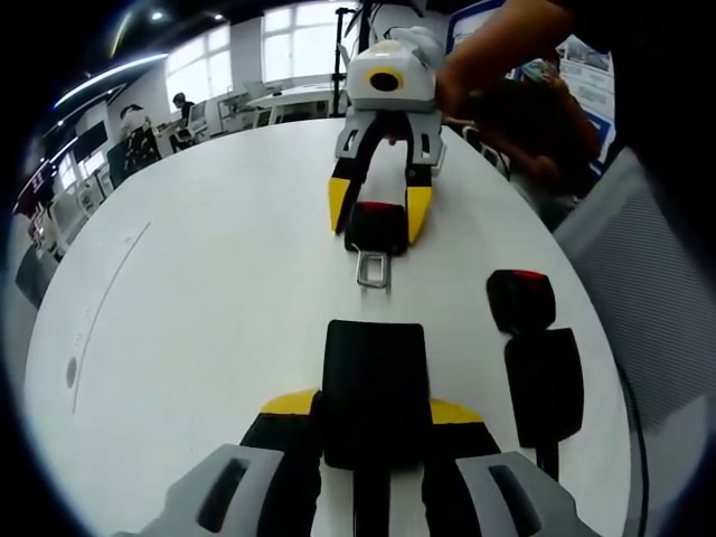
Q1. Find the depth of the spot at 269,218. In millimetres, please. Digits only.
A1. 222

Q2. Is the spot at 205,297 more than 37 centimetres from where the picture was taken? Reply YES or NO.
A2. NO

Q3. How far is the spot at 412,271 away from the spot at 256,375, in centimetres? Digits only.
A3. 13.5

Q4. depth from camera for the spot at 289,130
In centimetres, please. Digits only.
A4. 45.2

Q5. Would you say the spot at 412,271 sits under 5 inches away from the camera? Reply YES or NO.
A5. NO

